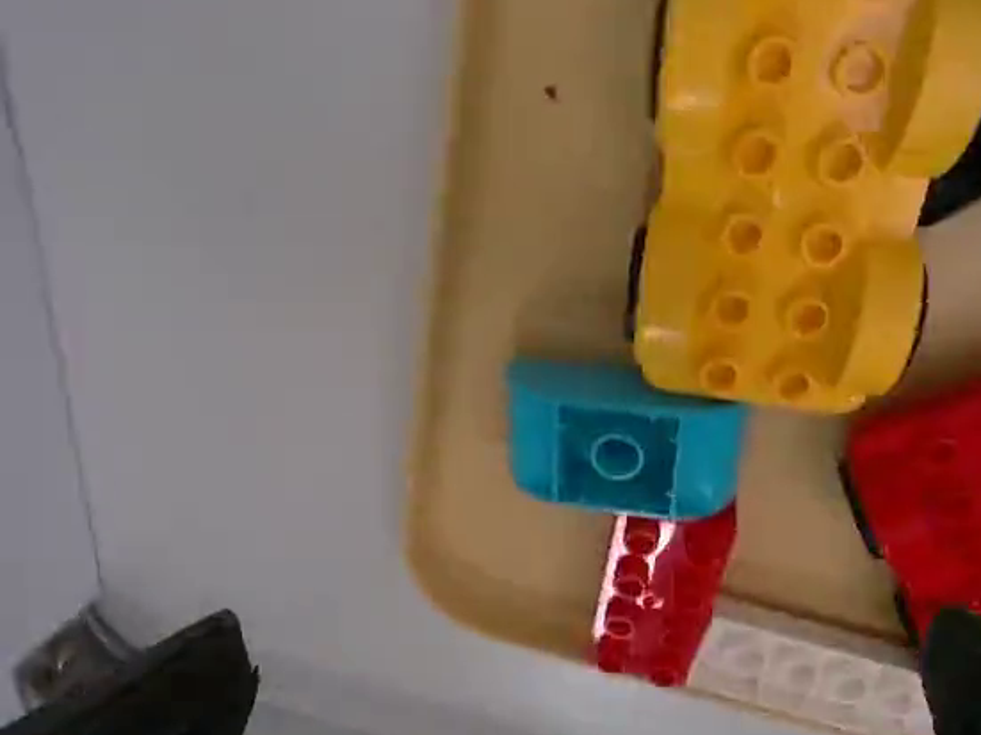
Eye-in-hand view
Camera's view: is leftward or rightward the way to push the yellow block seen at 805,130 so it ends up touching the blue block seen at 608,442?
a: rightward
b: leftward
b
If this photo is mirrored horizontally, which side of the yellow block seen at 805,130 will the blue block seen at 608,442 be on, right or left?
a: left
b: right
b
